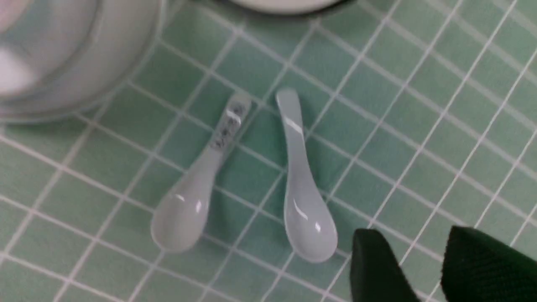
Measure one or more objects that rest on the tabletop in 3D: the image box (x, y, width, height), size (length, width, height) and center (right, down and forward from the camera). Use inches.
- white ceramic spoon: [151, 94, 100, 158]; [4.9, 1.4, 1.0]; [-1.7, 0.6, 11.4] in
- white ceramic spoon: [276, 89, 62, 174]; [5.2, 1.4, 1.3]; [0.9, 0.8, 11.8] in

